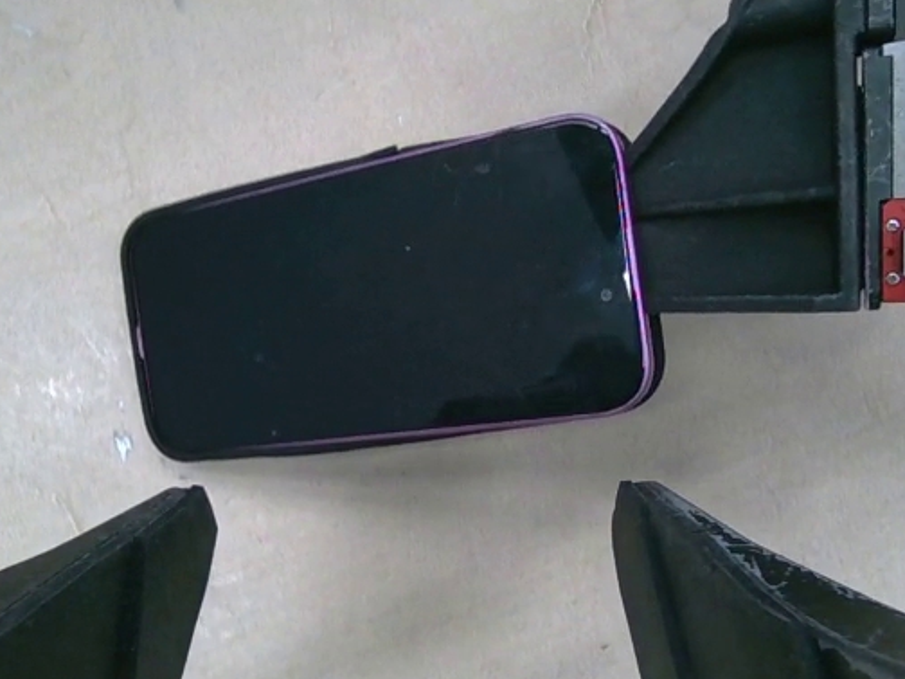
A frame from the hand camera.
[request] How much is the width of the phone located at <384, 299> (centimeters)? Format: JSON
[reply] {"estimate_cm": 7.0}
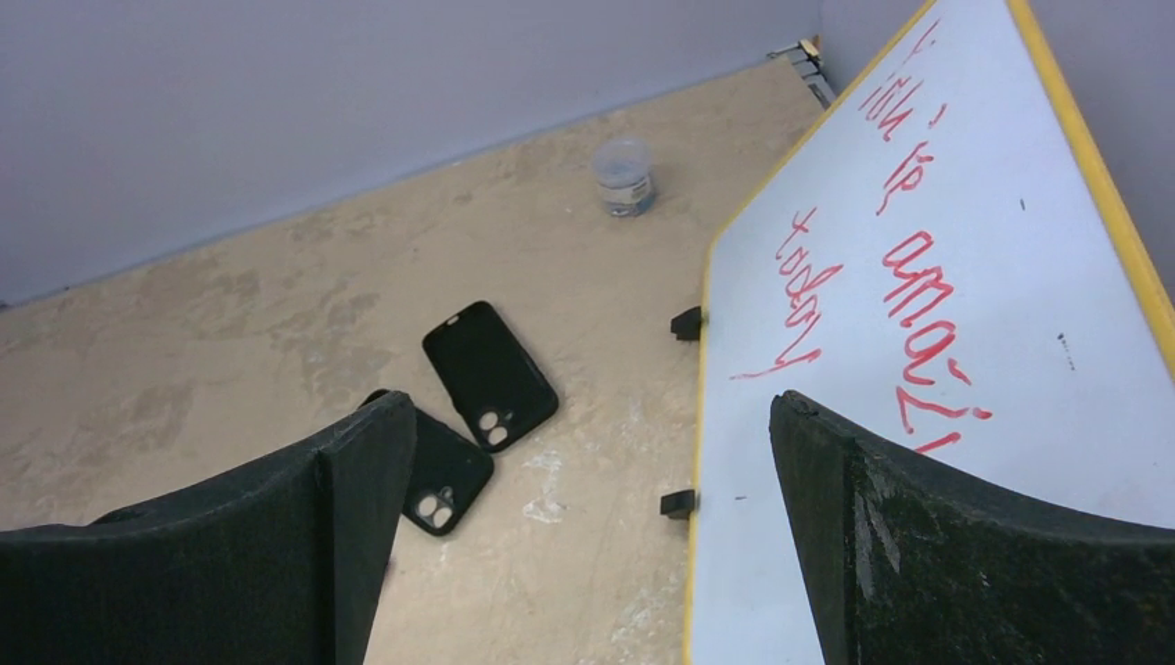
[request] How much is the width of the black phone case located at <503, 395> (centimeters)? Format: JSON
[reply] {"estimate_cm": 7.6}
